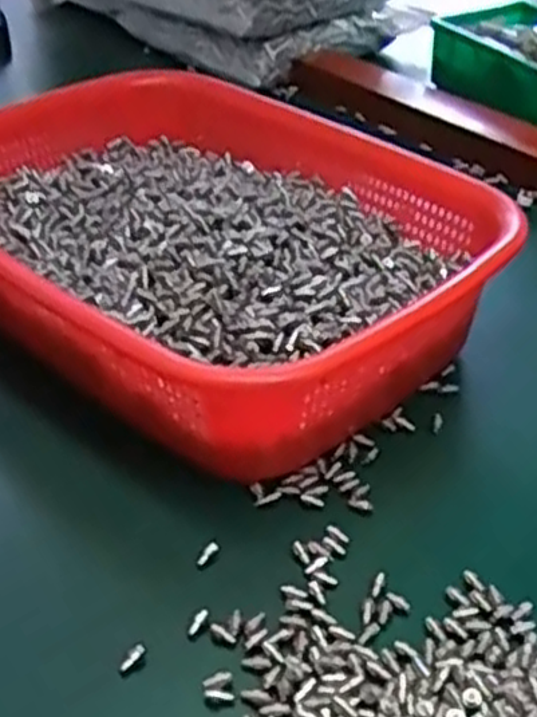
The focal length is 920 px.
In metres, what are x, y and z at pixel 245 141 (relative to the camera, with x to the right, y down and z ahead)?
(-0.014, -0.136, 0.586)

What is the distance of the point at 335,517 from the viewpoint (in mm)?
365

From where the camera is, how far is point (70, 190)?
501mm

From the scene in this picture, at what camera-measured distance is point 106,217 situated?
0.477 metres

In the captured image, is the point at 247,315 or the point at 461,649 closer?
the point at 461,649

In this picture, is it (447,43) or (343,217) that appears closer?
(343,217)

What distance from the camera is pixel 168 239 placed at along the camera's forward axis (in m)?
0.436

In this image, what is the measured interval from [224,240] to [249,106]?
173mm

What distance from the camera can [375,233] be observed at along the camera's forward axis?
472mm

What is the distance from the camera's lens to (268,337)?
388 mm

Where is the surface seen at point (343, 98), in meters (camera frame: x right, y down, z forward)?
(0.057, -0.195, 0.700)

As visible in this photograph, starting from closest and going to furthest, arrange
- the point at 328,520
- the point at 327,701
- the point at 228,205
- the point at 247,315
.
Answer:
the point at 327,701 < the point at 328,520 < the point at 247,315 < the point at 228,205

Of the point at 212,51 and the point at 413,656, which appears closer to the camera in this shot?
the point at 413,656

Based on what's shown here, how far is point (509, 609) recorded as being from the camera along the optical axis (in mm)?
326

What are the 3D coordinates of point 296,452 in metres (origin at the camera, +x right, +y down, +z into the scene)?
(0.012, 0.039, 0.378)

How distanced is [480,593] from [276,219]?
8.36 inches

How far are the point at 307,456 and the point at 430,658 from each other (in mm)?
105

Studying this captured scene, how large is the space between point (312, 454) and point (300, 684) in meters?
0.108

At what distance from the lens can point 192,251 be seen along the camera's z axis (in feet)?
1.405

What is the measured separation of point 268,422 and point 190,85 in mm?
285

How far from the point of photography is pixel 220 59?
29.69 inches

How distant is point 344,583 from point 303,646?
0.035 meters

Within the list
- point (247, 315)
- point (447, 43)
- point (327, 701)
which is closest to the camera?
point (327, 701)
